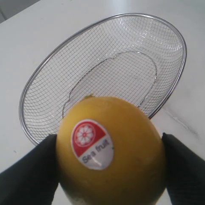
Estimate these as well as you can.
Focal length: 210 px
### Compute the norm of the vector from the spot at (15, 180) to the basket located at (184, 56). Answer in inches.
12.3 in

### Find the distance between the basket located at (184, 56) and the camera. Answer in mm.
327 mm

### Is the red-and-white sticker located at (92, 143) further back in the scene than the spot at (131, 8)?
no

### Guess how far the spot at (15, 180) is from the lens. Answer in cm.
7.7 cm

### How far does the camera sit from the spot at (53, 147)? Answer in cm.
10.6 cm

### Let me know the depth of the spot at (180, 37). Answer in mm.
348 mm

